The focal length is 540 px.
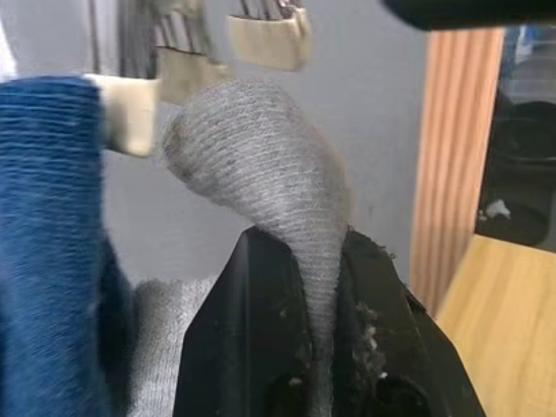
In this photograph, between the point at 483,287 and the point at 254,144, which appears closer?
the point at 254,144

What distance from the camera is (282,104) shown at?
91 mm

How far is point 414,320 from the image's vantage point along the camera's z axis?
0.073 metres

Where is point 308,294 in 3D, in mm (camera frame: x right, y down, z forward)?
(4, 13, 78)

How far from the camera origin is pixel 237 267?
79 mm

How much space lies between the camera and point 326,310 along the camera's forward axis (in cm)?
7.7

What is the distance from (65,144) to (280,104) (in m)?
0.035

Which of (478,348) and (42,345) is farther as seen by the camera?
(478,348)

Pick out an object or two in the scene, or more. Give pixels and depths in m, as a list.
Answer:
- grey sock (280, 171): 0.083 m

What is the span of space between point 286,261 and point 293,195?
0.035 feet

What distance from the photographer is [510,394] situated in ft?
1.045

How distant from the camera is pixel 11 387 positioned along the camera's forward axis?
7.9 cm

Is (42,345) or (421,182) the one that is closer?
(42,345)

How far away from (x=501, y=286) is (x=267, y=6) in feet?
1.083

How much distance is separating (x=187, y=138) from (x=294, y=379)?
0.043 meters

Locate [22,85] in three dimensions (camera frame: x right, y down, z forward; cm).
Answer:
(-4.0, -1.9, 8.0)

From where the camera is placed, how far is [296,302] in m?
0.072

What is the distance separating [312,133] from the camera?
9.2 centimetres
